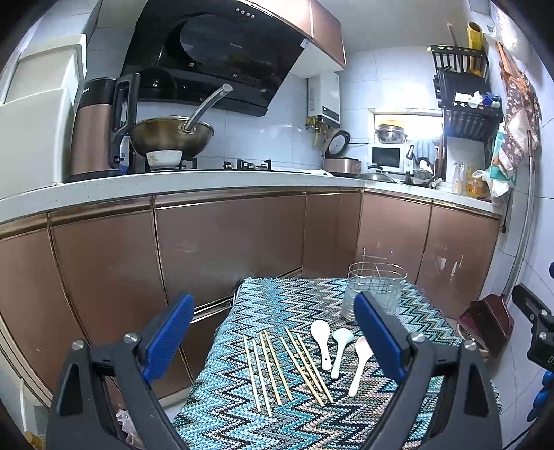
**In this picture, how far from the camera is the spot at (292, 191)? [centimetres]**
The spot at (292, 191) lies at roughly 75.2 centimetres from the camera.

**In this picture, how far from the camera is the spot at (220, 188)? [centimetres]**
The spot at (220, 188) lies at roughly 53.9 centimetres from the camera.

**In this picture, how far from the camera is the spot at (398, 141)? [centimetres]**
The spot at (398, 141) lies at roughly 143.1 centimetres from the camera.

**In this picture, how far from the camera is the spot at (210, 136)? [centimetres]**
The spot at (210, 136) lies at roughly 69.7 centimetres from the camera.

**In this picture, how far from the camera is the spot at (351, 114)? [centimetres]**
The spot at (351, 114) lies at roughly 165.4 centimetres from the camera.

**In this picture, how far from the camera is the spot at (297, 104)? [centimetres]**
The spot at (297, 104) lies at roughly 144.8 centimetres from the camera.

